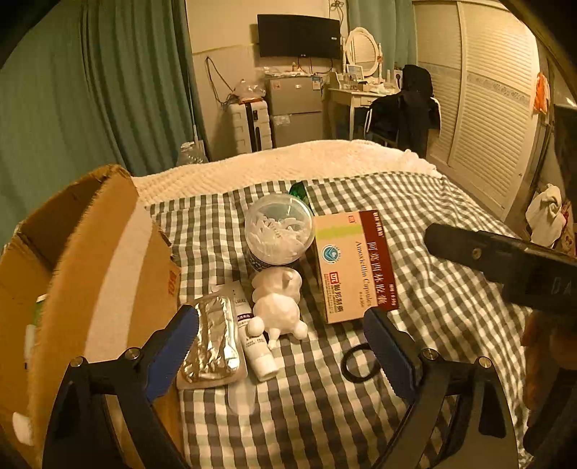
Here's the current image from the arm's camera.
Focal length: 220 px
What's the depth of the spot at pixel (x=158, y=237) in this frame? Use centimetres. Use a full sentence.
Looking through the camera, the spot at pixel (x=158, y=237) is about 19.6 cm away.
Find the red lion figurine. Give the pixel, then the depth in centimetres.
I'd need a view that shows the red lion figurine, and this one doesn't.
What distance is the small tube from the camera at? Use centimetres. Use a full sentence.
The depth at the small tube is 18.0 cm.
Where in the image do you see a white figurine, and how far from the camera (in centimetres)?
(x=279, y=303), 19.3 cm
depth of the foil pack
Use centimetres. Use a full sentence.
By my estimate, the foil pack is 18.0 cm from the camera.
